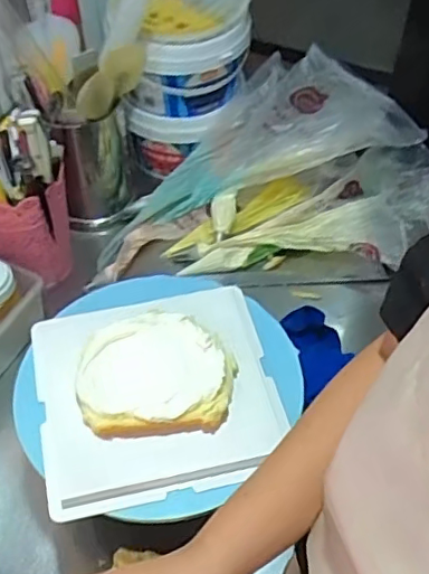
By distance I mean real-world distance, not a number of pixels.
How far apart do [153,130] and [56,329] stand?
0.449 metres

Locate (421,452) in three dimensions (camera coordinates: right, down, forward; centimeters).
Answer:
(8.5, 6.8, 25.4)

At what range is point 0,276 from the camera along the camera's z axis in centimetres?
78.4

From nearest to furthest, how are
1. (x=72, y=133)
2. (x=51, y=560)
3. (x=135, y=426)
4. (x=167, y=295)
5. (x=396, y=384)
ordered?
(x=396, y=384)
(x=135, y=426)
(x=51, y=560)
(x=167, y=295)
(x=72, y=133)

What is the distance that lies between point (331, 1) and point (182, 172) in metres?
0.449

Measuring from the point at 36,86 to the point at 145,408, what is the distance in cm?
45.4

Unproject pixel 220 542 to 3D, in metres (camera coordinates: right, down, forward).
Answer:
(0.004, 0.163, 0.387)

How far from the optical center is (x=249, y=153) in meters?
0.975

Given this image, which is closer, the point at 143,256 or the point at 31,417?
the point at 31,417

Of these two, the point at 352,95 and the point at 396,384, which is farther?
the point at 352,95

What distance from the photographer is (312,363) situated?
807 millimetres

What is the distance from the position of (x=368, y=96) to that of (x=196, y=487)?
0.600 metres

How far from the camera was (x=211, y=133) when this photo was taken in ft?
3.300

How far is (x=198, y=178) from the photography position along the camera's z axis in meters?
0.985

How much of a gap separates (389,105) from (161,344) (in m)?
0.501

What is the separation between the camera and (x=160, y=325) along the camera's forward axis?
2.127 ft

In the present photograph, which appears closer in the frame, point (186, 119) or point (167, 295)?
point (167, 295)

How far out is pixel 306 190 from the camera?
1013 mm

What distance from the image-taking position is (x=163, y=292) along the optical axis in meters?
0.736

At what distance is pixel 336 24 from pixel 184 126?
0.395m

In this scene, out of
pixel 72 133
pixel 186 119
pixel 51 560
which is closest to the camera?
pixel 51 560

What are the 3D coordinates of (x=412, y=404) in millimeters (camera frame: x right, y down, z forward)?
(86, 51, 270)

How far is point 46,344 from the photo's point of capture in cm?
67.4
